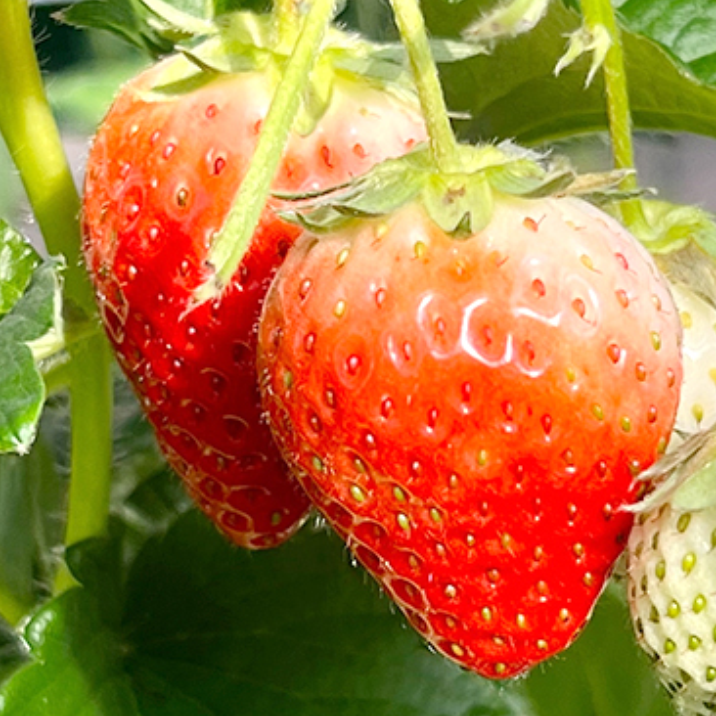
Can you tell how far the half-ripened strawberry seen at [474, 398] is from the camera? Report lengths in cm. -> 27.4 cm
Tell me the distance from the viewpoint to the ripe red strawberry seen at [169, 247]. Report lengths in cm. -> 28.7 cm
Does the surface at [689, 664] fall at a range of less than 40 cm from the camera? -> Yes
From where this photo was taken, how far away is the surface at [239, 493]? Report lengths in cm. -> 30.7 cm
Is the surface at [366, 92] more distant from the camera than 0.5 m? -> No
